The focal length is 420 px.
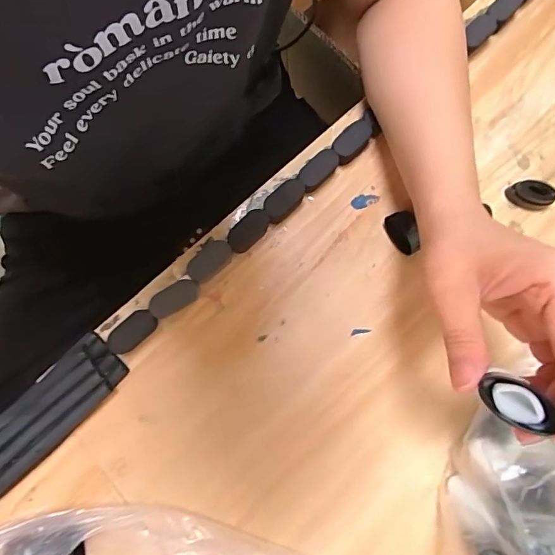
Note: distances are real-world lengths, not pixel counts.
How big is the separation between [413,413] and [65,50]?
1.062 ft

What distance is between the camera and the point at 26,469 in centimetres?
29.4

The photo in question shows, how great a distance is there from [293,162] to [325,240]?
7.1 cm

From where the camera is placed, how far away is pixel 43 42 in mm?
193

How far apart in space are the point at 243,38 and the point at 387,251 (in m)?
0.190

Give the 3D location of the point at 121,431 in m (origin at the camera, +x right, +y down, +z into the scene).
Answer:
(-0.113, 0.109, 0.306)

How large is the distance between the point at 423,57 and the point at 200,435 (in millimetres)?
316

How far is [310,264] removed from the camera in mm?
334

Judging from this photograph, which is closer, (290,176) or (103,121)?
(103,121)

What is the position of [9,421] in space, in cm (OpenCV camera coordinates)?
(-18.5, 9.8, 29.0)

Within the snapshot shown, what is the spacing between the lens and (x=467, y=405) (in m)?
0.318

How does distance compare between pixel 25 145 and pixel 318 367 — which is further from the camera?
pixel 318 367

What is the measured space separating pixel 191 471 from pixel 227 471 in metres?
0.025

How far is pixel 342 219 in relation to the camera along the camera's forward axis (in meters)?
0.342

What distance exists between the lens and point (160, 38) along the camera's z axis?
0.789 ft

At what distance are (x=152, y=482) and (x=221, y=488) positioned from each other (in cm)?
4.8

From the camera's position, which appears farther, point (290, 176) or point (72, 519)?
point (290, 176)

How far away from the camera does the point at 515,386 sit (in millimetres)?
202

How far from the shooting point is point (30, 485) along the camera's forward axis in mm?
298

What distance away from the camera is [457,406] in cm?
32.1

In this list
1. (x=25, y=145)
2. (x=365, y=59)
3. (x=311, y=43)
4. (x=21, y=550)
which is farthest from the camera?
(x=311, y=43)

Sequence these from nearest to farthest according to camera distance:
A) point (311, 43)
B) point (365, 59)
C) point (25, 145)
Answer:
point (25, 145)
point (365, 59)
point (311, 43)

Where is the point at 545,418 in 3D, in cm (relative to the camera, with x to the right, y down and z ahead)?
(11.7, 6.1, 19.8)
